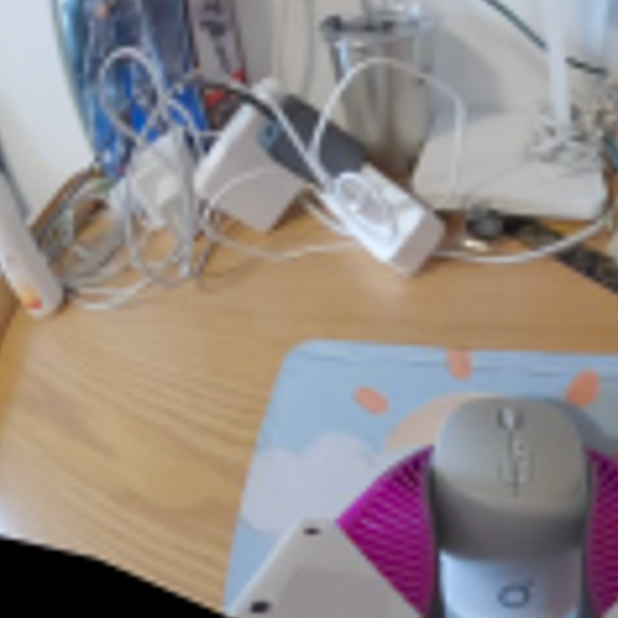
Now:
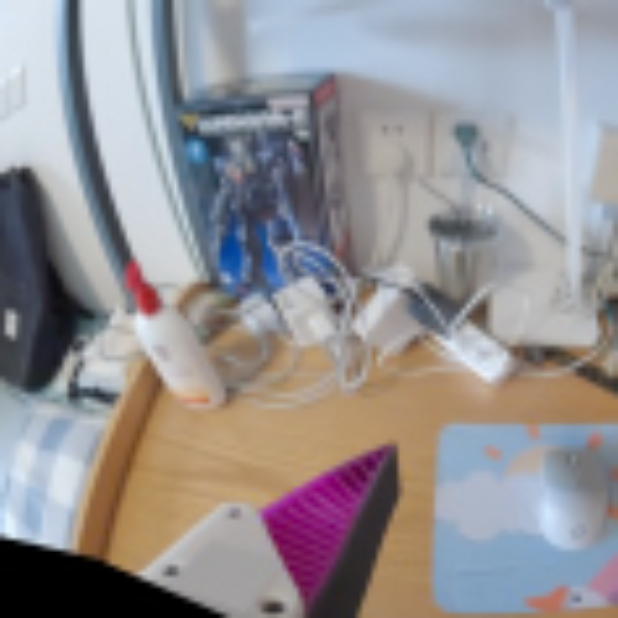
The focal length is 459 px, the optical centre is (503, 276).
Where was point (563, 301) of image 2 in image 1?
[543, 141]
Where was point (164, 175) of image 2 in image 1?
[63, 47]
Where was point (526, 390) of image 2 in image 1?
[460, 284]
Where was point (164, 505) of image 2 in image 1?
out of view
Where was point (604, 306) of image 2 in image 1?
[612, 151]
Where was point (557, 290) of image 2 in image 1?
[537, 130]
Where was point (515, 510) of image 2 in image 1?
hidden
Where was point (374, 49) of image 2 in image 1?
out of view
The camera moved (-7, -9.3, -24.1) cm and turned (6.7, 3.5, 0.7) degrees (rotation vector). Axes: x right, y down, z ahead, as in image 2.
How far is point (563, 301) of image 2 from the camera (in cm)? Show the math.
Same point in image 1: (543, 141)
Lens distortion: small
Without the rotation = (543, 141) rotated by (-6.7, -3.5, -0.7) degrees = (513, 198)
Disparity in y = 198 - 301 = -103 px
Pixels from centre = 198 - 276 = -78 px
Depth = (focal length * move down - pixels from centre * move ahead) / disparity = (459 * (-9.3) - (-78) * (-24.1)) / (-103) = (-4268.7 - 1879.8) / (-103) = -6148.5 / (-103) = 59.7 cm
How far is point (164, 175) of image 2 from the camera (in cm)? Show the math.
Same point in image 1: (63, 47)
Lens distortion: too large to triangulate
Depth ≈ 51.4 cm
